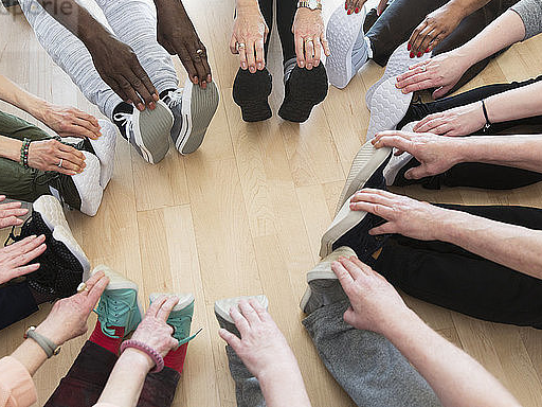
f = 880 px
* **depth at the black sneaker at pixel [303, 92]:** 2.24 m
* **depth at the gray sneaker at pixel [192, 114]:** 2.19 m
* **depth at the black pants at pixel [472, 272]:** 1.96 m
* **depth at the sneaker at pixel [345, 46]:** 2.32 m
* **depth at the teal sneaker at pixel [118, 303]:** 1.99 m
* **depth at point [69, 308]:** 1.93 m
